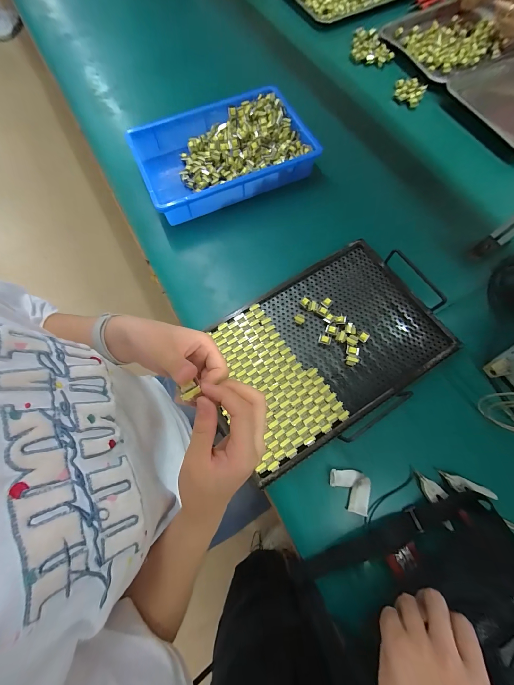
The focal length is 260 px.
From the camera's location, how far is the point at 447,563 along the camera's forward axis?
13.49 inches

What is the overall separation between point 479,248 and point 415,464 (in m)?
0.437

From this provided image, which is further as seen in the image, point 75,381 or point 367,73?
point 367,73

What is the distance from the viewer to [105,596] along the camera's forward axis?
199 millimetres

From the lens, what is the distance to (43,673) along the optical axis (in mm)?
156

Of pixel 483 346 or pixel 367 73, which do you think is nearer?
pixel 483 346

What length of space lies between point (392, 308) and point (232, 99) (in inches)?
22.63

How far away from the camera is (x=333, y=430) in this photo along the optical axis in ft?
1.351

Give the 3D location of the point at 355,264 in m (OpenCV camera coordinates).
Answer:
(0.197, -0.156, 0.512)

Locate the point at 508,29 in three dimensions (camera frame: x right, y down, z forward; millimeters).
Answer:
(629, -786, 640)

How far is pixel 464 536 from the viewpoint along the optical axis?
35.6cm

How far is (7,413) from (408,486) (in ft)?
1.654

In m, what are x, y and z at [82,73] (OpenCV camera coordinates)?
(-0.506, -0.781, 0.742)

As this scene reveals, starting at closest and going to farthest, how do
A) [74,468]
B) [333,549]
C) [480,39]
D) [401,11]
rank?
1. [74,468]
2. [333,549]
3. [480,39]
4. [401,11]

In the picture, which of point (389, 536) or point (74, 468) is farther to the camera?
point (389, 536)

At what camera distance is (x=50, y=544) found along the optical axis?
0.557 feet

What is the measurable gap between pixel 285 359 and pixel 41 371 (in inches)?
12.82

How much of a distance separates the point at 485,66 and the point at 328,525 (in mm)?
1116

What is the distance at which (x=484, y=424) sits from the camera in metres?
0.424

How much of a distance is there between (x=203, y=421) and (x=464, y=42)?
1118 millimetres

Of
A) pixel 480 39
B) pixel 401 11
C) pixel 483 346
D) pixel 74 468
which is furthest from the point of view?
pixel 401 11

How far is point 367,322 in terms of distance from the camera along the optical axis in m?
0.478

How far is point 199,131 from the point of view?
0.596 m
